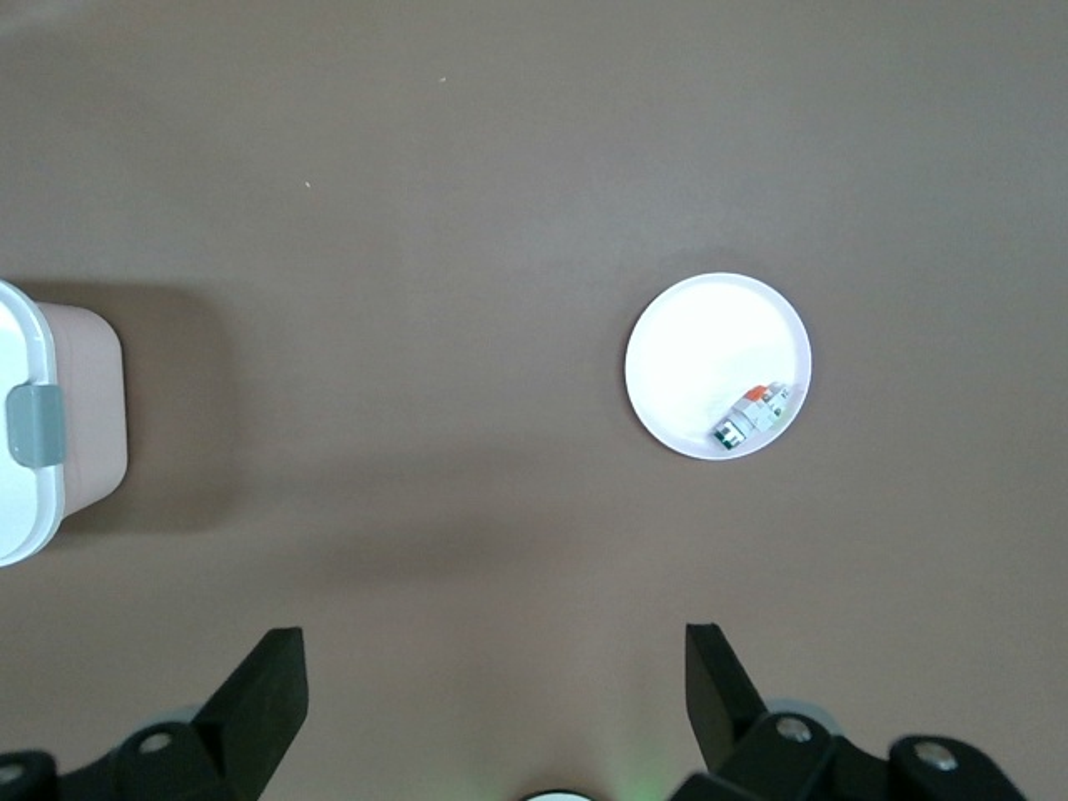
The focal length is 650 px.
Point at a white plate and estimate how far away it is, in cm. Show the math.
Location: (695, 359)
Edge pixels: (624, 366), (811, 366)
Span in the image = 811 - 624 = 187 px
True span ≈ 18.6 cm
Distance from the camera = focal length · true span / span in the image = 650 · 18.6 / 187 = 64.7 cm
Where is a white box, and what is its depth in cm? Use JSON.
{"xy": [30, 499], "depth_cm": 50.8}
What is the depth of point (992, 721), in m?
0.702
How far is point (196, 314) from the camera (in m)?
0.648
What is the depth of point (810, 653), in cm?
69.2
